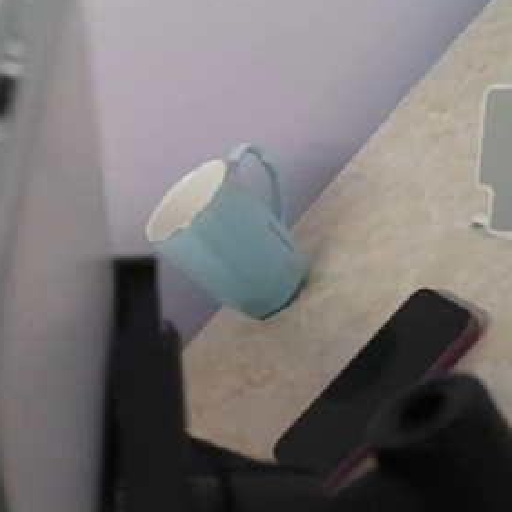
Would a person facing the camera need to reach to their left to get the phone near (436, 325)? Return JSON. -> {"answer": "yes"}
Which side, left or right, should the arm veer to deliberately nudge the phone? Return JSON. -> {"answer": "right"}
